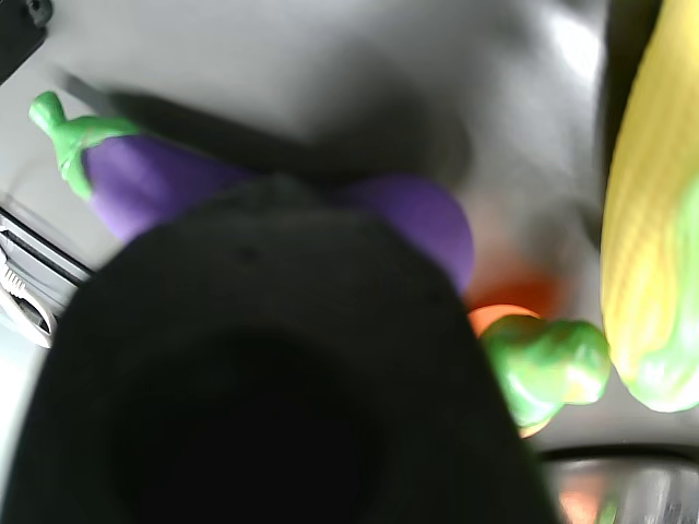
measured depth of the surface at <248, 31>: 9.4 cm
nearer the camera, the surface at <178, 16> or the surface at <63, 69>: the surface at <178, 16>
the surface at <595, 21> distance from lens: 6.7 cm
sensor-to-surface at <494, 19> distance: 7.6 cm
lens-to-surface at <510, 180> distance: 10.8 cm
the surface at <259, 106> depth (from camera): 11.3 cm
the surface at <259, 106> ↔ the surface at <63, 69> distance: 7.1 cm
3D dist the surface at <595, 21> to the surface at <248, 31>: 7.5 cm
